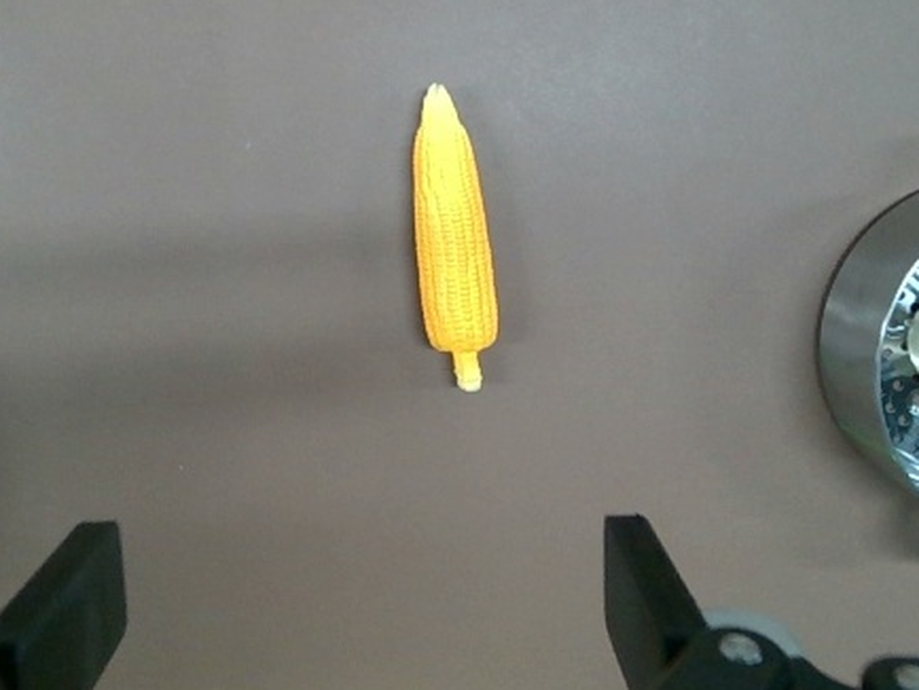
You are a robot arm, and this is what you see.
the corn alignment move from the gripper's centerline - 1.4 inches to the right, 0.4 inches up
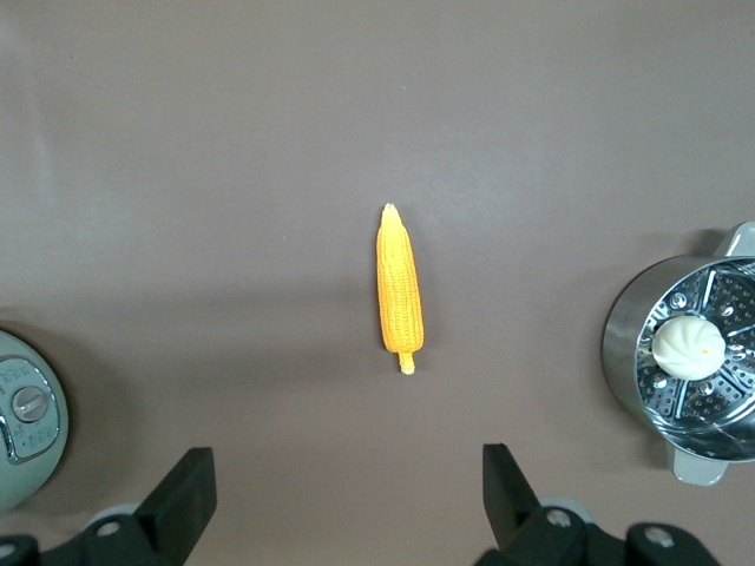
the corn alignment move from the gripper's centerline - 1.5 inches to the right, 0.4 inches up
